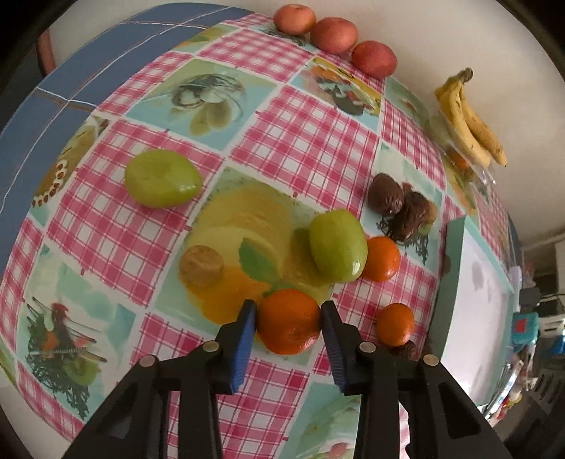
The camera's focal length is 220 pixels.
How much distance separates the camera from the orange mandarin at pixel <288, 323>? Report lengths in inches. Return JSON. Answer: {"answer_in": 4.2}
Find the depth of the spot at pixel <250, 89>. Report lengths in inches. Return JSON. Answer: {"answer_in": 7.0}
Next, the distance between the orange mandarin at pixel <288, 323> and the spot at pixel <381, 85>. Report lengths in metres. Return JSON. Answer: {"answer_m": 0.391}
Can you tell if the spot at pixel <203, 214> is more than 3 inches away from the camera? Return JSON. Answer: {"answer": true}
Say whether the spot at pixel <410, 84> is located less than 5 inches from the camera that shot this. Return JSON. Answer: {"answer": false}
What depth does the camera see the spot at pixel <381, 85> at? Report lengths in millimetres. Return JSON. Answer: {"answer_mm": 267}
